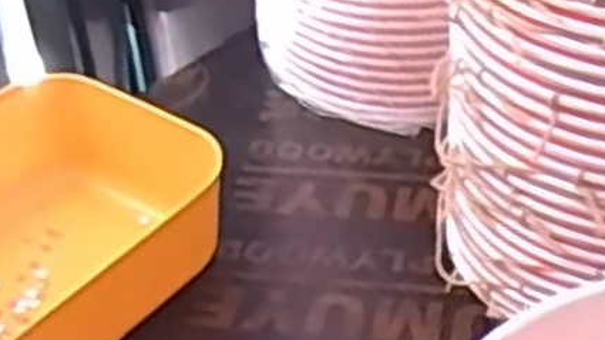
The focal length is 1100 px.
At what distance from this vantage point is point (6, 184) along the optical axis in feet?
1.853

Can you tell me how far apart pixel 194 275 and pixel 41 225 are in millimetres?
92

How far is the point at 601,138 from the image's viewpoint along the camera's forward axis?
1.331 ft

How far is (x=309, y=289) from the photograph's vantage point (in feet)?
1.706

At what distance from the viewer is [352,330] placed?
0.501 meters

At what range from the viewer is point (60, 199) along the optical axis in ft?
1.896

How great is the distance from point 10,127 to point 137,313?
0.128m

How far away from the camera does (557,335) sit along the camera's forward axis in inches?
12.06

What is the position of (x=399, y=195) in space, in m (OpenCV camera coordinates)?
(0.050, 0.013, 0.568)

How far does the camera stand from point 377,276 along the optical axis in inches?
20.60

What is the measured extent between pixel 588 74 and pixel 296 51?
25.6 centimetres

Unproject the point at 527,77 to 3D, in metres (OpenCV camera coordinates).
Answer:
(0.083, -0.034, 0.408)

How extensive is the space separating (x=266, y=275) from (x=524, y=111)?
16.4 centimetres

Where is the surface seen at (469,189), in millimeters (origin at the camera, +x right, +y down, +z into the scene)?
(73, 9, 482)

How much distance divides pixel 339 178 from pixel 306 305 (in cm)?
9.5

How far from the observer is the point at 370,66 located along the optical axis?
589mm

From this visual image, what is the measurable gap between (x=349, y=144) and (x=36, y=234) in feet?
0.573

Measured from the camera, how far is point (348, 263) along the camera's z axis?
0.531 metres
